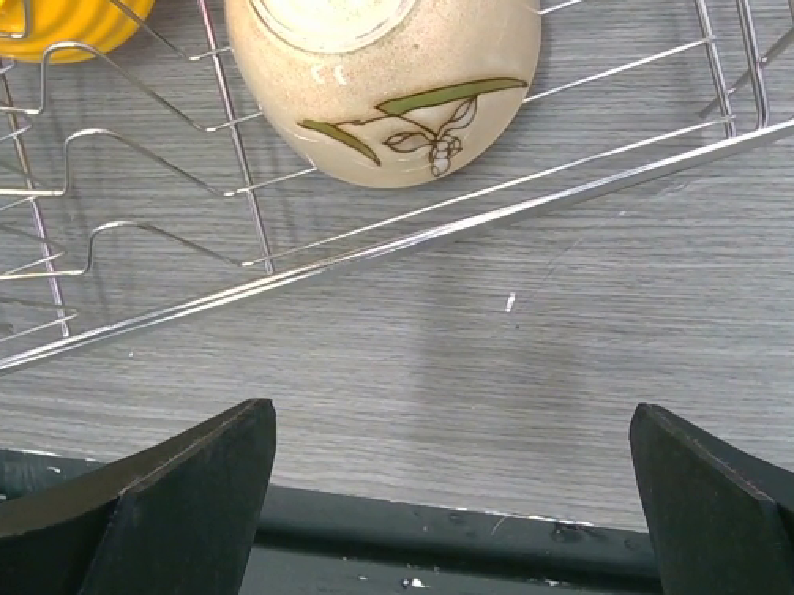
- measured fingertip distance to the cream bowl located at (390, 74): 4.3 in
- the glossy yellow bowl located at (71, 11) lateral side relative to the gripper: left
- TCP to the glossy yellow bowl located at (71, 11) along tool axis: 6.2 in
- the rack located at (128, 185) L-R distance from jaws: 6.4 in to the left
